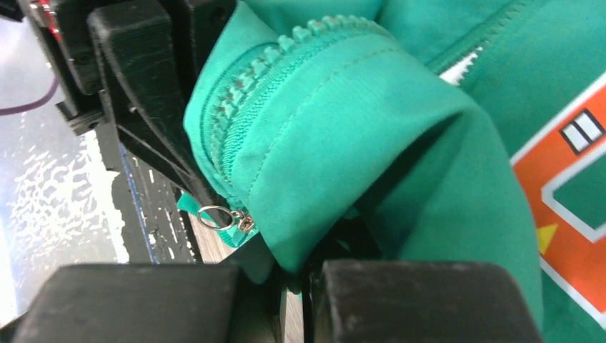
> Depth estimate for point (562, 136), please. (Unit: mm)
118 mm.
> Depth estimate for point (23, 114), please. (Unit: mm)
501 mm.
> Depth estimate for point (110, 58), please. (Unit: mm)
102 mm.
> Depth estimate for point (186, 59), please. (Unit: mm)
127 mm.
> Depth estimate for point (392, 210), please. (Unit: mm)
93 mm.
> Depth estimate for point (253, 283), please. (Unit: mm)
45 mm.
